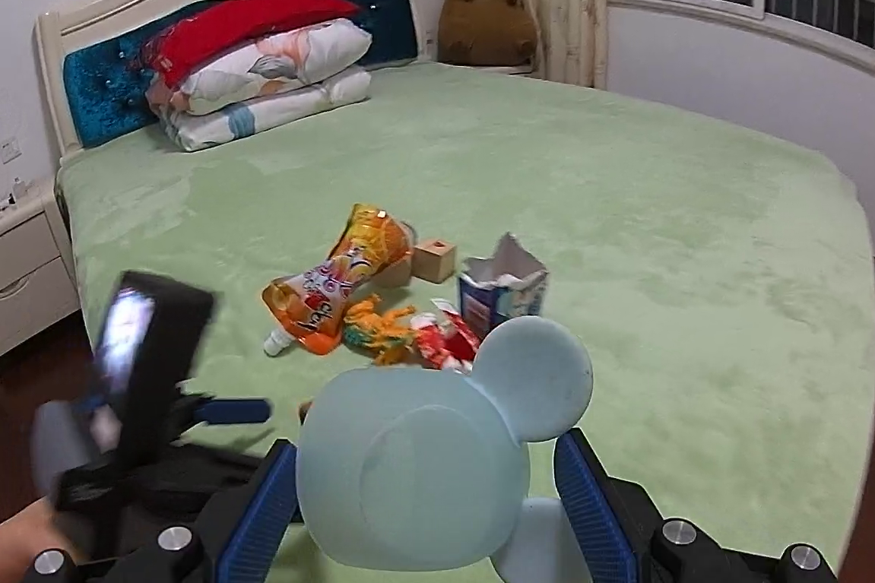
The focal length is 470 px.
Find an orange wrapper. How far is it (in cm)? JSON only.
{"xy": [308, 302], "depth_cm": 39.2}
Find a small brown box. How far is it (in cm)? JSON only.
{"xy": [434, 258], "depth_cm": 48.2}
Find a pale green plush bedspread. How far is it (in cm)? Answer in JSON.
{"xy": [705, 251], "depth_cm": 52.3}
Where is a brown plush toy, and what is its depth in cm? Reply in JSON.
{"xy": [485, 28], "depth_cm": 201.2}
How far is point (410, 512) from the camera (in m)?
0.104
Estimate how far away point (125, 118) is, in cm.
129.2
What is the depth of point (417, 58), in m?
2.071
